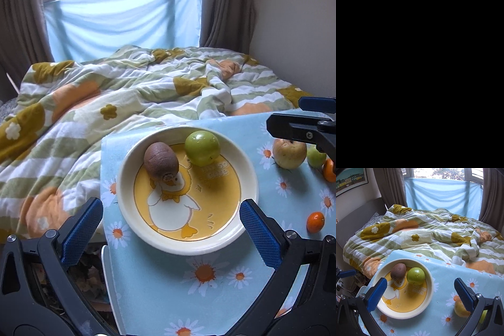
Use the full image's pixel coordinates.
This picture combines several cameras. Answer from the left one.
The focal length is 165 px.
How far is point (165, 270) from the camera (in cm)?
18.6
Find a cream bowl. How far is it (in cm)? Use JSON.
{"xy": [230, 167], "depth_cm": 27.6}
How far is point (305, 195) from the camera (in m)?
0.24
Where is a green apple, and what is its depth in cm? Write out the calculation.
Location: (202, 148)
Opposite edges: (197, 131), (208, 165)
Size in the image = √((208 - 197)² + (165 - 131)²) = 36 px
Actual size ≈ 5.6 cm
Distance = focal length · actual size / size in the image = 165 · 5.6 / 36 = 25.7 cm
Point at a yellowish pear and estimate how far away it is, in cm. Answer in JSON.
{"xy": [289, 153], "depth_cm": 24.3}
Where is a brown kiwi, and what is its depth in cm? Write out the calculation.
Location: (161, 160)
Opposite edges: (146, 169), (175, 154)
Size in the image = √((175 - 146)² + (169 - 154)²) = 33 px
Actual size ≈ 5.0 cm
Distance = focal length · actual size / size in the image = 165 · 5.0 / 33 = 25.0 cm
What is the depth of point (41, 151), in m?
0.49
